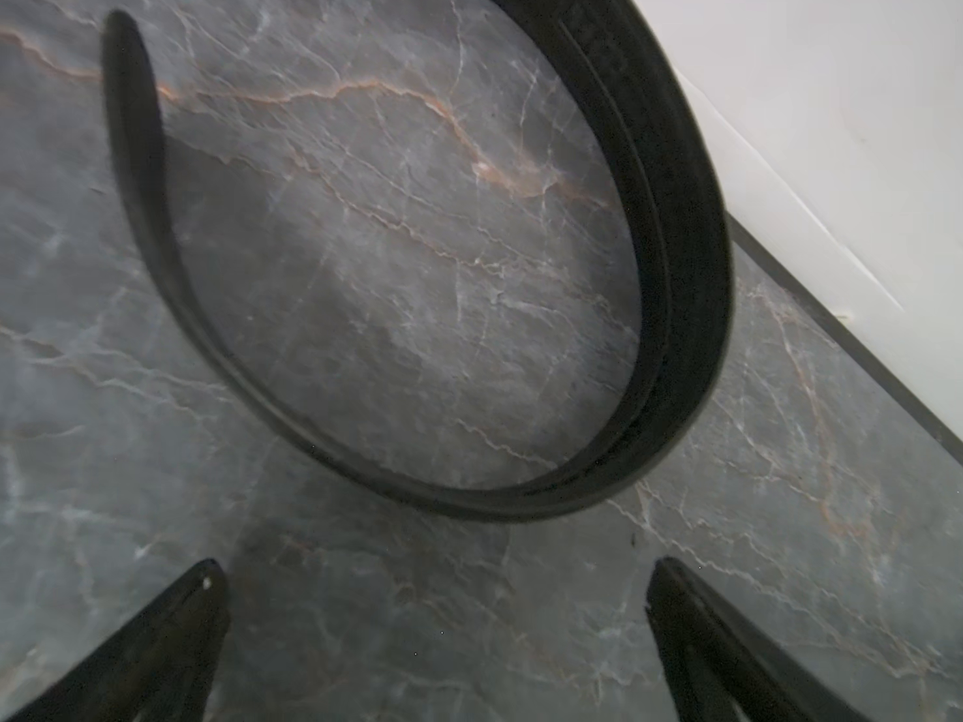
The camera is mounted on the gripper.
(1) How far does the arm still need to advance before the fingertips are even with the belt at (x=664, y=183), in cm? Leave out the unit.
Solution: 10.3
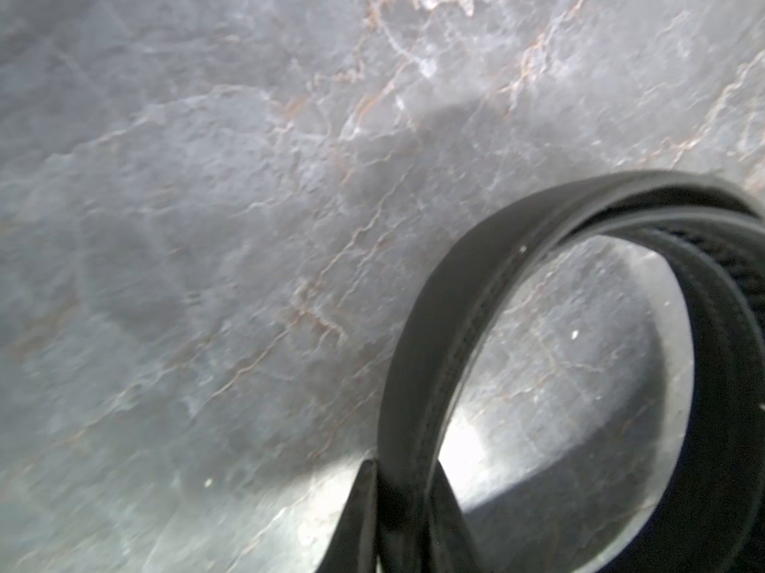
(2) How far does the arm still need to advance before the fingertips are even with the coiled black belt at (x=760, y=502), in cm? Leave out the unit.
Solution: 1.7
